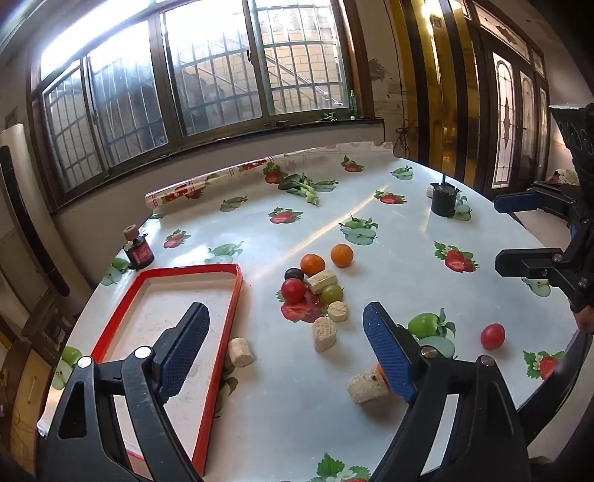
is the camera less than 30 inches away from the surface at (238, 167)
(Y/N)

Y

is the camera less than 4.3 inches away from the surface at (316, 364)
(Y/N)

N

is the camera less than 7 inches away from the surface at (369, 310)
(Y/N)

Y

